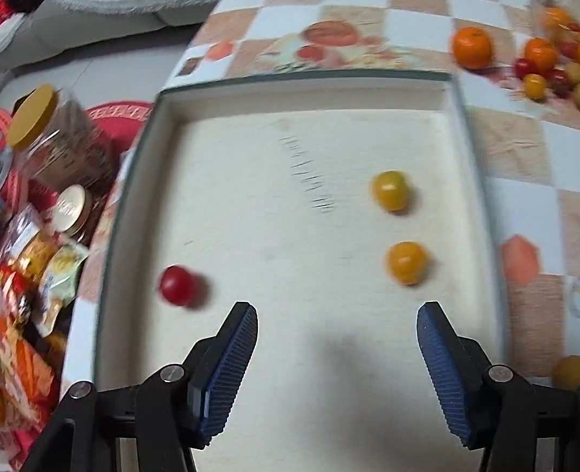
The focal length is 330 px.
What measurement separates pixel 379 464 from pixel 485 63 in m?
0.290

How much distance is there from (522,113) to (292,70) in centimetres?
19.1

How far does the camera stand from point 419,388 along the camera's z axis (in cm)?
15.1

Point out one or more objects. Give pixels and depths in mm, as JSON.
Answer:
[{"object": "red tomato", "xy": [178, 285], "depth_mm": 174}]

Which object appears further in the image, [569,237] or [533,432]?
[569,237]

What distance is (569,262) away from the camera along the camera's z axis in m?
0.157

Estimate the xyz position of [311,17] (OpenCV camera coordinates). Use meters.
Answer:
(0.014, -0.214, 0.275)

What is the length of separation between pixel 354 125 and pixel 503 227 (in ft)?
0.395

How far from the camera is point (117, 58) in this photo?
1248 millimetres

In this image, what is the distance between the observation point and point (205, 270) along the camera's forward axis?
0.639 ft

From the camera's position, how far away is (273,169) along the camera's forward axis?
0.212m

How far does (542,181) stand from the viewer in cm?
17.9

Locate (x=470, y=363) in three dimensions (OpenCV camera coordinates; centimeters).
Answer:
(4.7, 3.5, 7.5)

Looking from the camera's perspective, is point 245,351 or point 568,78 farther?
point 568,78

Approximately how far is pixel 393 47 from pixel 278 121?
0.417 feet

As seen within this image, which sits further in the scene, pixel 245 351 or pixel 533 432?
pixel 245 351

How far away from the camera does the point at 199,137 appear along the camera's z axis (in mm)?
235

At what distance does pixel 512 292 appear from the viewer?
16.1 cm
